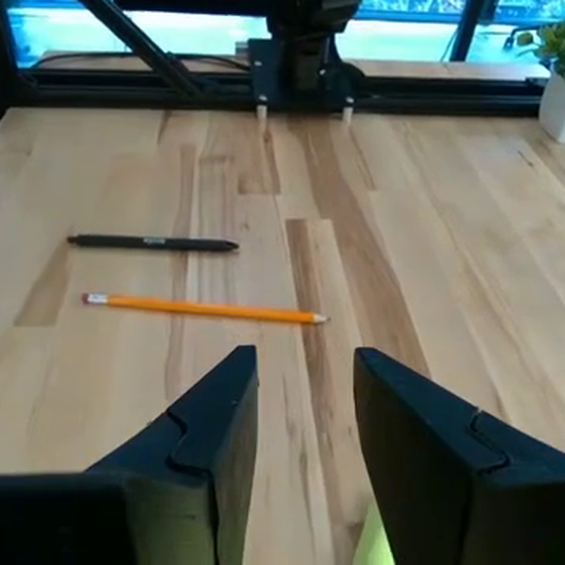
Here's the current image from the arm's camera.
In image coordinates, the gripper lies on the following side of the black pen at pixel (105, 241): right.
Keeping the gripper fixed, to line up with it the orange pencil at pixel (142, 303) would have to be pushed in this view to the right.
